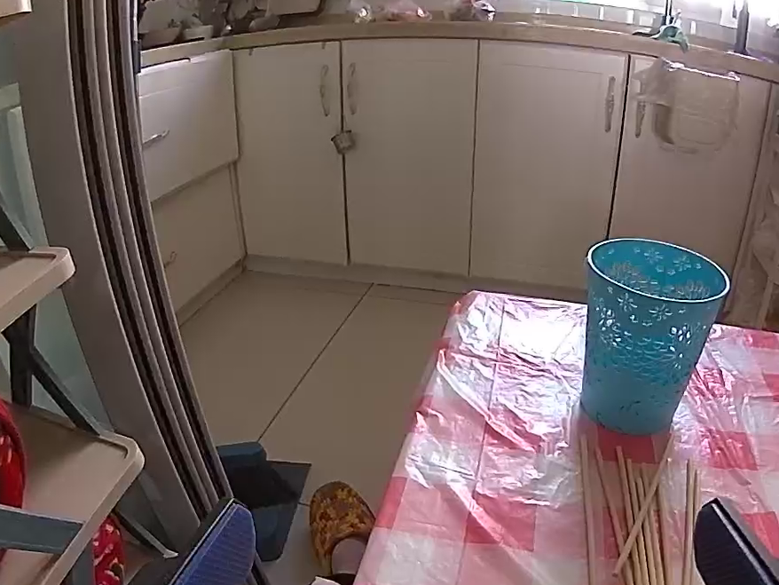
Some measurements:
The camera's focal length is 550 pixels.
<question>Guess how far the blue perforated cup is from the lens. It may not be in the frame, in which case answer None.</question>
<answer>The depth at the blue perforated cup is 45.0 cm.</answer>
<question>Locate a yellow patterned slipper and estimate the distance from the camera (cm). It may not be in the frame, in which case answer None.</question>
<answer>(342, 523), 81.5 cm</answer>
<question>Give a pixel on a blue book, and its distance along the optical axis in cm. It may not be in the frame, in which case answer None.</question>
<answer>None</answer>
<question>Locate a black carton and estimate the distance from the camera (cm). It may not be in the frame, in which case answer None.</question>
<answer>None</answer>
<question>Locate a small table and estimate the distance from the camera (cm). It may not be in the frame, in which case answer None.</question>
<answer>(530, 571), 38.4 cm</answer>
